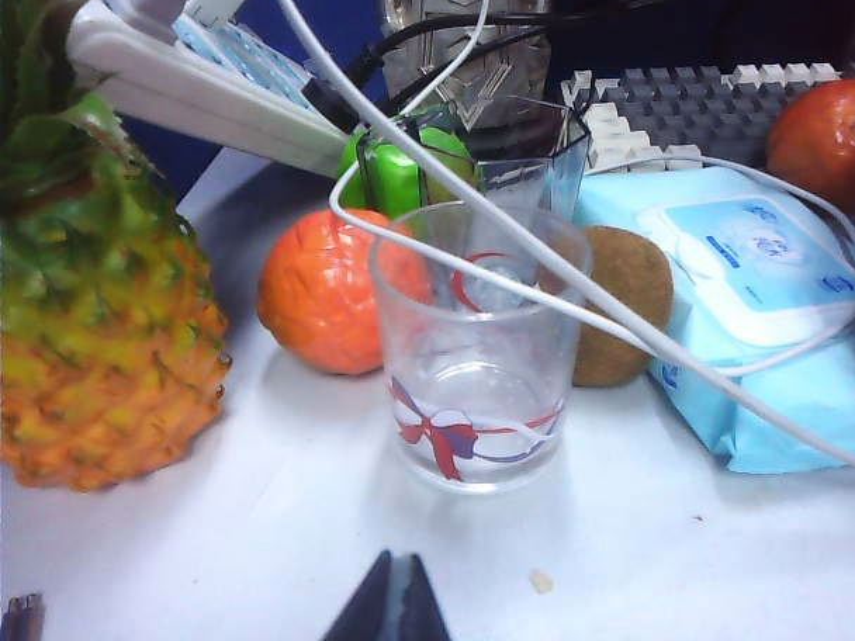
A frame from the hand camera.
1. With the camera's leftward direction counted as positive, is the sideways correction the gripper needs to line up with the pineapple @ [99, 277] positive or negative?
positive
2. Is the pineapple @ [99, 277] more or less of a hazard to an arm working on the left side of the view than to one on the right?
more
